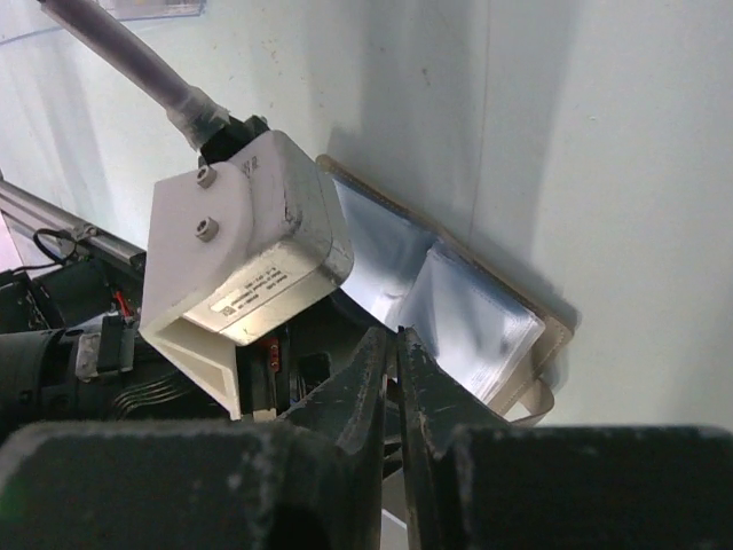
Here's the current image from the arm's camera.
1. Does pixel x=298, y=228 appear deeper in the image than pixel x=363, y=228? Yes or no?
no
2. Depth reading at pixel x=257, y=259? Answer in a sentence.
It's 12.9 cm away.
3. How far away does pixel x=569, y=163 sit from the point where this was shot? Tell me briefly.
Depth: 19.2 cm.
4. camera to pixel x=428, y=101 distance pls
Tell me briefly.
Roughly 22.2 cm from the viewpoint.
